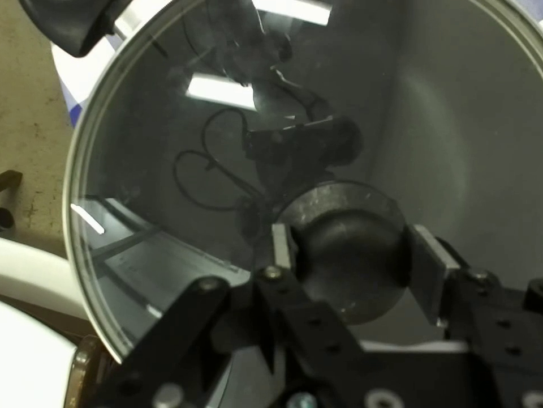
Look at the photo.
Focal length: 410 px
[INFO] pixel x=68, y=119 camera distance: 104 centimetres.
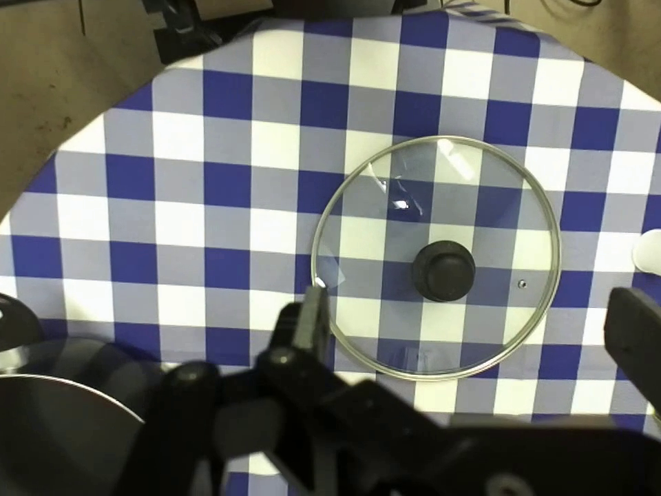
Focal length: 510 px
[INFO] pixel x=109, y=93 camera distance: 117 centimetres.
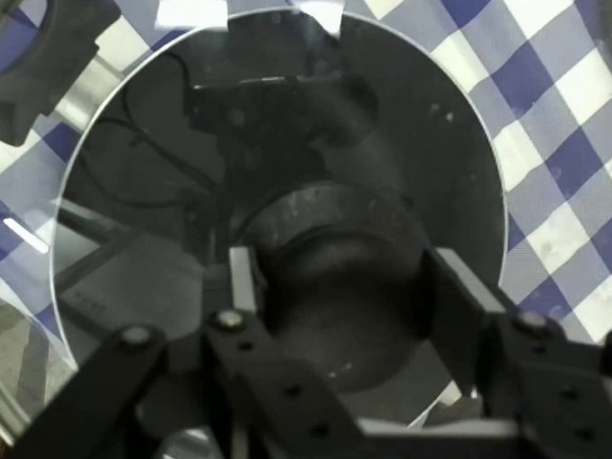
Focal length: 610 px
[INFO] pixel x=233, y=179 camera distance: 20 centimetres.
